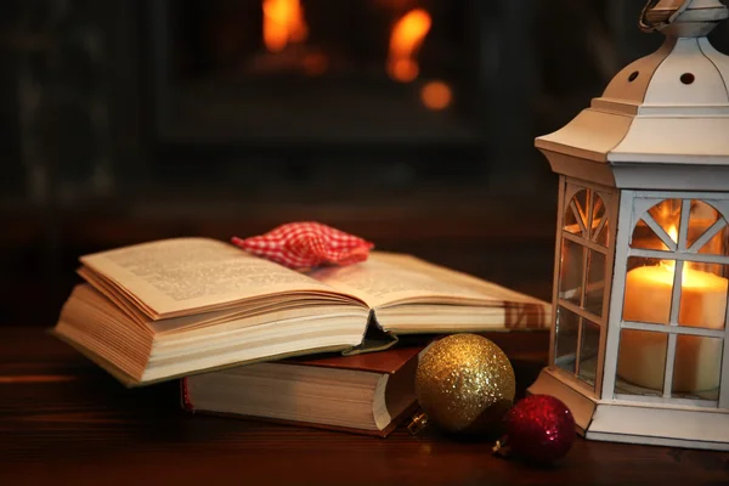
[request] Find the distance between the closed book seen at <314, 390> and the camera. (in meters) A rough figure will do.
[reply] Measured from the camera, the closed book seen at <314, 390> is 0.71 meters away.
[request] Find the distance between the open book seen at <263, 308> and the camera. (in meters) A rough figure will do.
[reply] Measured from the camera, the open book seen at <263, 308> is 0.72 meters away.
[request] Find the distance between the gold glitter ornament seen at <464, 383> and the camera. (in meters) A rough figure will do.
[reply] Measured from the camera, the gold glitter ornament seen at <464, 383> is 0.69 meters away.
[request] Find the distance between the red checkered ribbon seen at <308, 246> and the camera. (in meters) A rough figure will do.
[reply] Measured from the camera, the red checkered ribbon seen at <308, 246> is 0.84 meters away.
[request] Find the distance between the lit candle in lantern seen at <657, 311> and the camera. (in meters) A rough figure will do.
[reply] Measured from the camera, the lit candle in lantern seen at <657, 311> is 0.70 meters away.
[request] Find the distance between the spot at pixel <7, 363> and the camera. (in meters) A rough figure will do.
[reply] Measured from the camera, the spot at pixel <7, 363> is 0.81 meters away.
